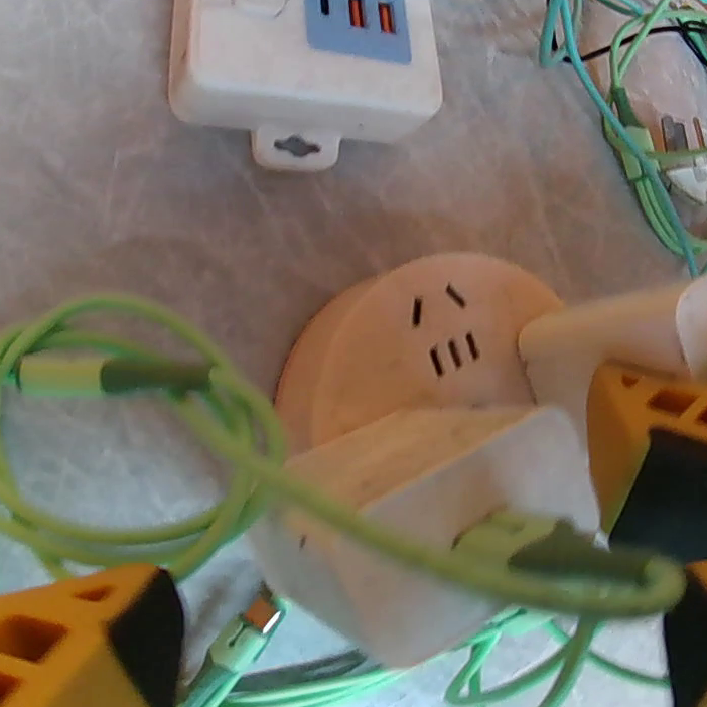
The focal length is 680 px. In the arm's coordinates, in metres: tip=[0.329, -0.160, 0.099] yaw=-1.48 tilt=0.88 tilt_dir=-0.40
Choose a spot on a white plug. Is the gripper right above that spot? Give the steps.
White plug: pixel (436, 501)
Going straight down, the gripper lands at: (307, 549)
Gap right in the image ≈ 0.023 m
Gap up in the image ≈ 0.008 m
Image right, in the arm's axes = (cos(yaw), sin(yaw)) = (cos(-1.48), sin(-1.48)) = (0.091, -0.996)
Image up, in the arm's axes = (-sin(yaw), cos(yaw)) = (0.996, 0.091)
Move = gap right * image right + gap up * image up = 0.023 * (0.091, -0.996) + 0.008 * (0.996, 0.091) = (0.010, -0.022) m
Target = tip + move = (0.329, -0.160) + (0.010, -0.022) = (0.339, -0.182) m
Distance to move = sqrt(0.010^2 + (-0.022)^2) = 0.024 m
Lined up (within 0.02 m)? 0.024 >= 0.02, so no
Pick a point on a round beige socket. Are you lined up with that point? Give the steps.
Round beige socket: pixel (418, 336)
Going straight down, the gripper lands at: (307, 549)
Gap right in the image ≈ 0.051 m
Gap up in the image ≈ 0.048 m
Image right, in the arm's axes = (cos(yaw), sin(yaw)) = (cos(-1.48), sin(-1.48)) = (0.091, -0.996)
Image up, in the arm's axes = (-sin(yaw), cos(yaw)) = (0.996, 0.091)
Move = gap right * image right + gap up * image up = 0.051 * (0.091, -0.996) + 0.048 * (0.996, 0.091) = (0.052, -0.046) m
Target = tip + move = (0.329, -0.160) + (0.052, -0.046) = (0.381, -0.206) m
Distance to move = sqrt(0.052^2 + (-0.046)^2) = 0.069 m
Lined up (within 0.02 m)? 0.069 >= 0.02, so no
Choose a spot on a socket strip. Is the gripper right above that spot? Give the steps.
Socket strip: pixel (248, 67)
Going straight down, the gripper lands at: (307, 549)
Gap right in the image ≈ -0.004 m
Gap up in the image ≈ 0.112 m
Image right, in the arm's axes = (cos(yaw), sin(yaw)) = (cos(-1.48), sin(-1.48)) = (0.091, -0.996)
Image up, in the arm's axes = (-sin(yaw), cos(yaw)) = (0.996, 0.091)
Move = gap right * image right + gap up * image up = -0.004 * (0.091, -0.996) + 0.112 * (0.996, 0.091) = (0.111, 0.014) m
Target = tip + move = (0.329, -0.160) + (0.111, 0.014) = (0.440, -0.146) m
Distance to move = sqrt(0.111^2 + 0.014^2) = 0.112 m
Lined up (within 0.02 m)? 0.112 >= 0.02, so no
